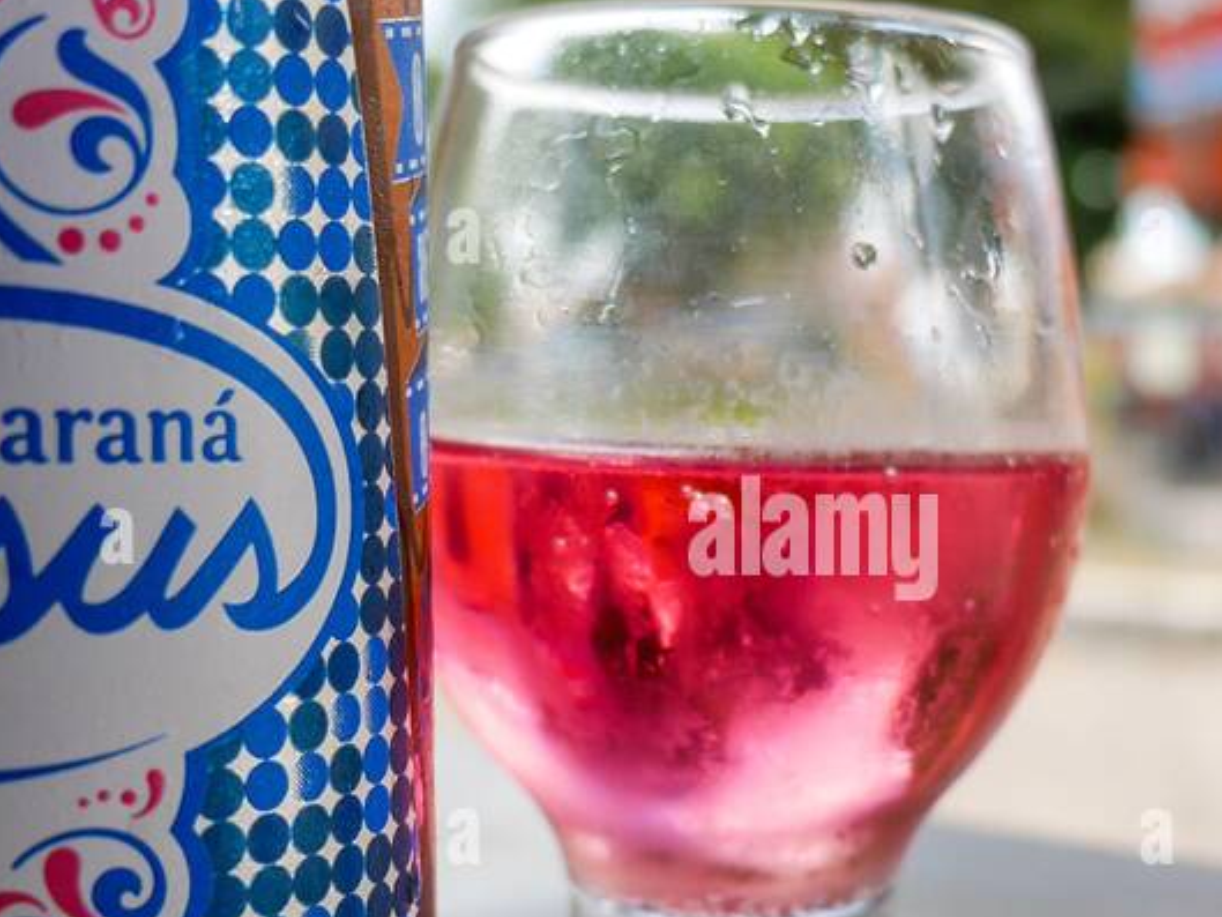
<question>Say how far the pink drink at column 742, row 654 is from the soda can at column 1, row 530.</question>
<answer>0.08m</answer>
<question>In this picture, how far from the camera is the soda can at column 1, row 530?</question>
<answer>0.22m</answer>
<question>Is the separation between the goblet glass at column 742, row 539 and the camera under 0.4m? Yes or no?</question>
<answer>Yes</answer>
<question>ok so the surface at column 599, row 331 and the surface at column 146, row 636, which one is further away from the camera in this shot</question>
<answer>The surface at column 599, row 331</answer>
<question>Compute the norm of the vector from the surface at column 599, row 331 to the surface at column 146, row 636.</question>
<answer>0.07m</answer>
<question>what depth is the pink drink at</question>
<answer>0.28m</answer>
